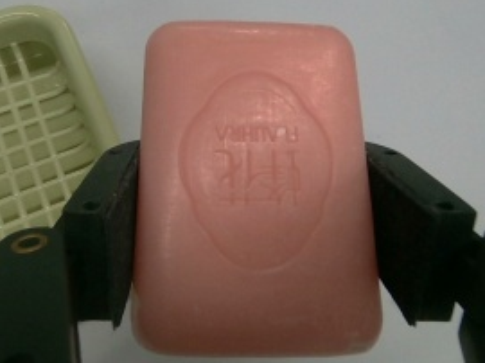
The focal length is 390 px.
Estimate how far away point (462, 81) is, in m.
0.22
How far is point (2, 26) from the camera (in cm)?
15.9
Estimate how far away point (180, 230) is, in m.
0.07
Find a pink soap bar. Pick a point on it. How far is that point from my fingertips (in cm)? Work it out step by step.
Where the fingertips would meet: pixel (240, 173), depth ≈ 11.4 cm
Pink soap bar: pixel (255, 284), depth ≈ 6.9 cm
Forward = object depth - fingertip depth = 6.9 - 11.4 = -4.5 cm
Right of the fingertips ≈ -0.1 cm
Down from the fingertips ≈ 1.7 cm
Distance = √(forward² + right² + down²) = √((-4.5)² + (-0.1)² + 1.7²) = 4.8 cm
